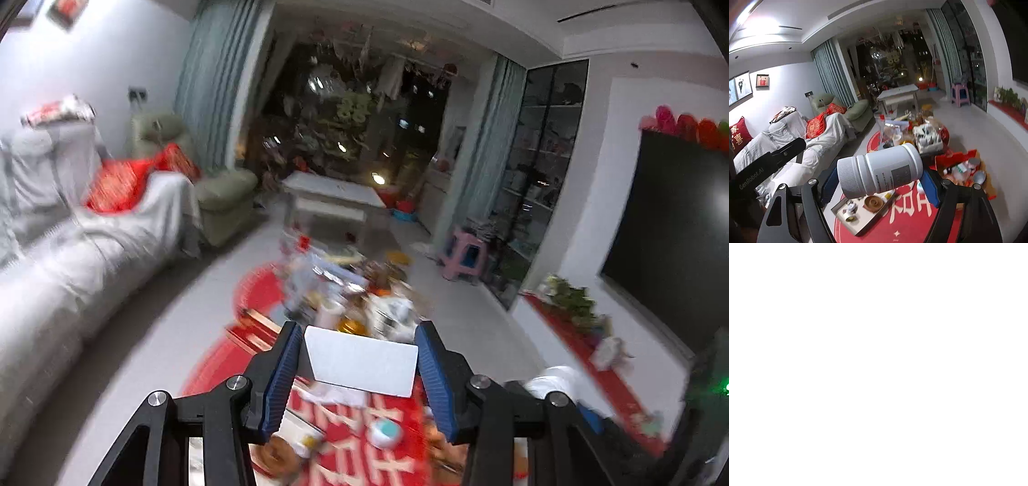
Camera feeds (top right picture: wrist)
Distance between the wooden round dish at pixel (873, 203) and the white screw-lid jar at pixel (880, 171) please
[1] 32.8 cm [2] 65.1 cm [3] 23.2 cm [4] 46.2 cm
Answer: [4]
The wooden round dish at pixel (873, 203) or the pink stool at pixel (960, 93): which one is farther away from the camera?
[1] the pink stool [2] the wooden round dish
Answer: [1]
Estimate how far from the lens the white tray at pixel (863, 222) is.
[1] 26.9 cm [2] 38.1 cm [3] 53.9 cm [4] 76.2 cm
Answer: [2]
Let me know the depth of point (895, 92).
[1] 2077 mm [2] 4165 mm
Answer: [1]
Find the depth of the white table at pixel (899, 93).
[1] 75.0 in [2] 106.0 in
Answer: [1]
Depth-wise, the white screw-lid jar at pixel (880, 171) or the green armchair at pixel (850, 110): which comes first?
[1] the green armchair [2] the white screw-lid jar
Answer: [2]
